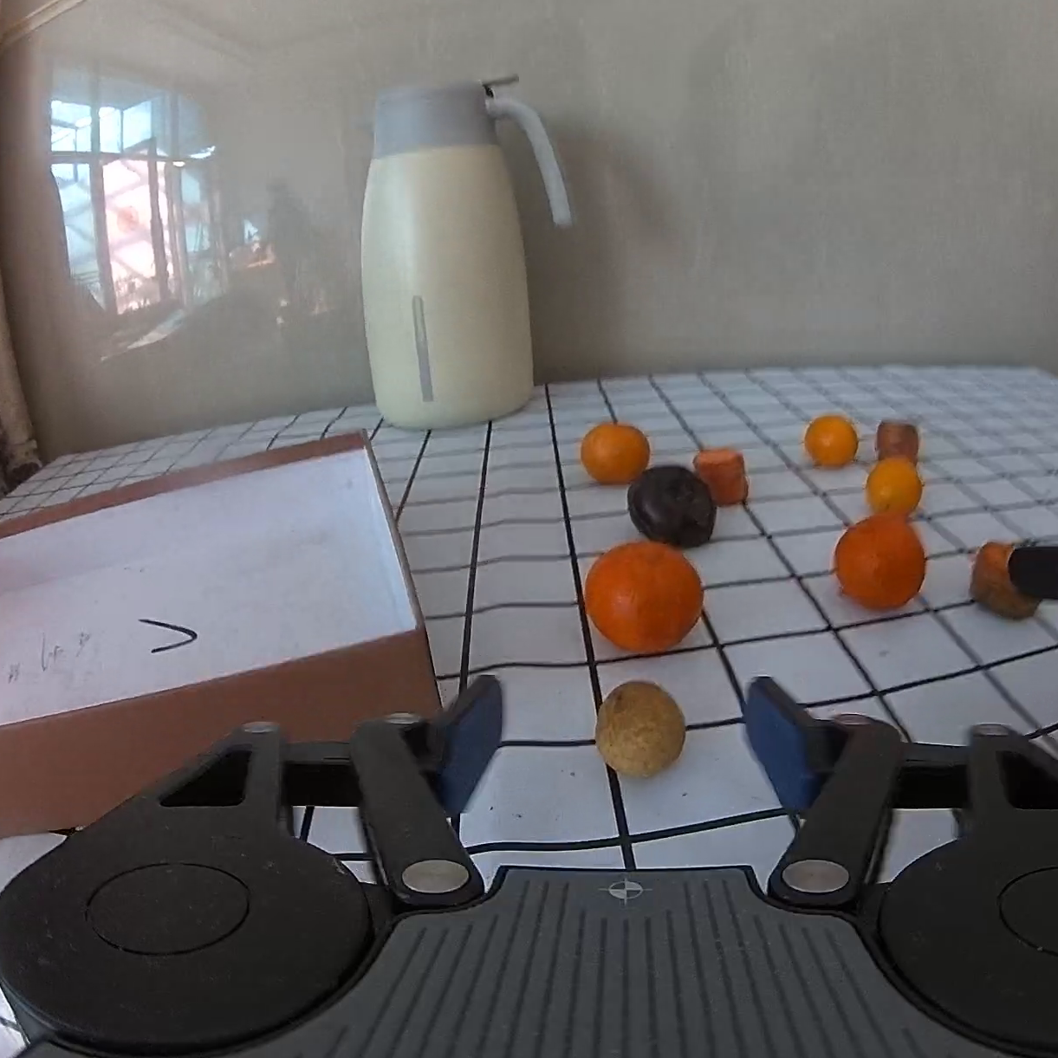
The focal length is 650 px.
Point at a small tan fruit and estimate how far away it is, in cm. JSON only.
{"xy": [638, 719], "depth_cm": 17.5}
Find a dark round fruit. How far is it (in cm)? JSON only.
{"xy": [671, 508], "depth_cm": 29.5}
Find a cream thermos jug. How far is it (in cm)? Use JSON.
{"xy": [445, 301], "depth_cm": 43.6}
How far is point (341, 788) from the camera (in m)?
0.084
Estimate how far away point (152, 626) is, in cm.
24.6
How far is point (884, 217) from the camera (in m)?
0.581
